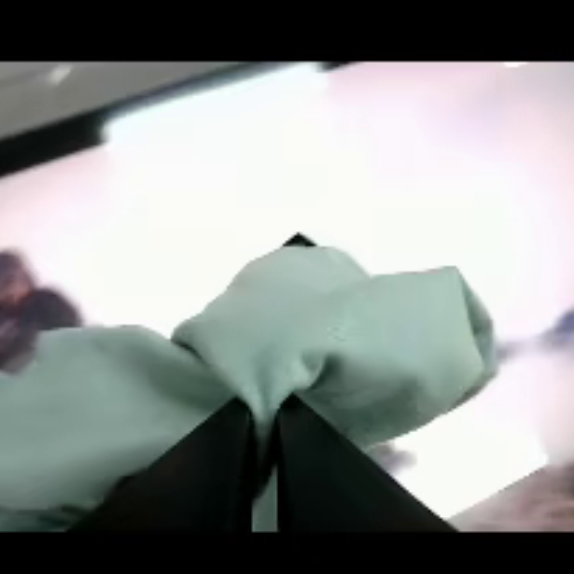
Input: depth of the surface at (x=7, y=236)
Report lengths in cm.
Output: ~55.5 centimetres
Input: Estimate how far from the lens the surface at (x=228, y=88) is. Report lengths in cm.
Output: ~65.2 centimetres
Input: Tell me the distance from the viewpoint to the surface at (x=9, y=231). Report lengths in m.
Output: ~0.559 metres
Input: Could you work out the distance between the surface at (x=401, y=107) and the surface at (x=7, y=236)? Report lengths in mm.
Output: ~375 millimetres
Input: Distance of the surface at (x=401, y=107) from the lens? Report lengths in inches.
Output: ~25.3 inches
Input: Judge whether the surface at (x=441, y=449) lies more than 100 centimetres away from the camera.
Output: No
